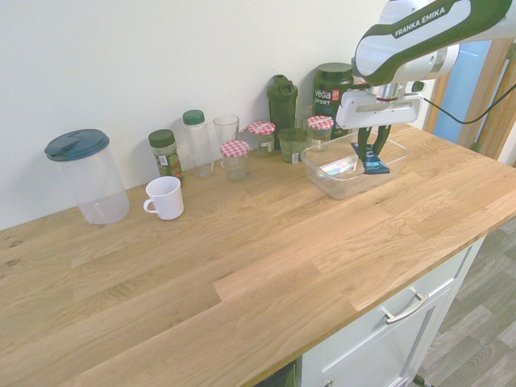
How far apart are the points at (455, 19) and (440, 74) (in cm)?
18.0
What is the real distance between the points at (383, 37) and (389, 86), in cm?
16.6
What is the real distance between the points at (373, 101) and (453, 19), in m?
0.286
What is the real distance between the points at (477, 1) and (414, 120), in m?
0.387
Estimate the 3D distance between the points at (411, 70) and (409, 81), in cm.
3.5
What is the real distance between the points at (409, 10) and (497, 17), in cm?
23.6
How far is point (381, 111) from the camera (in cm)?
71.3
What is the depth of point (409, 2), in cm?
57.1
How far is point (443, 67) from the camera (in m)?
0.552
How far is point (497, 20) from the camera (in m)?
0.375
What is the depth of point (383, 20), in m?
0.608
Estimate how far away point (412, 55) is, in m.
0.472
